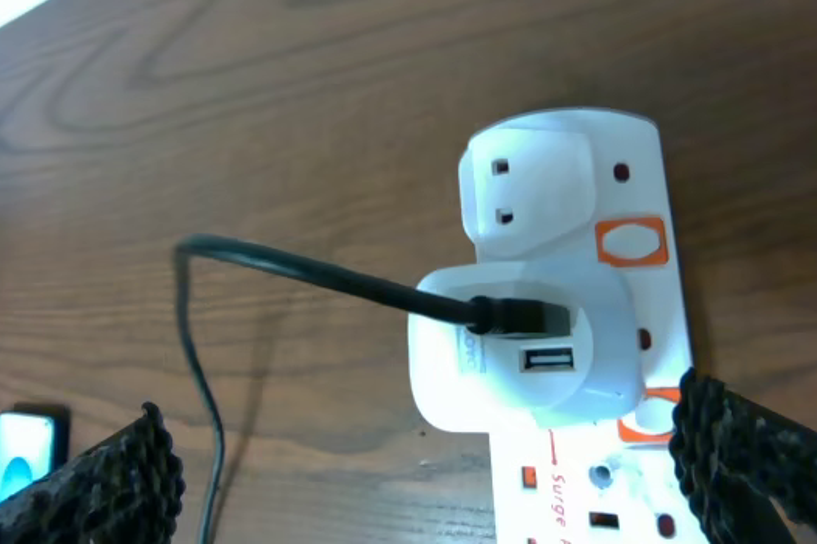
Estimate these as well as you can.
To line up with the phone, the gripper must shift left.
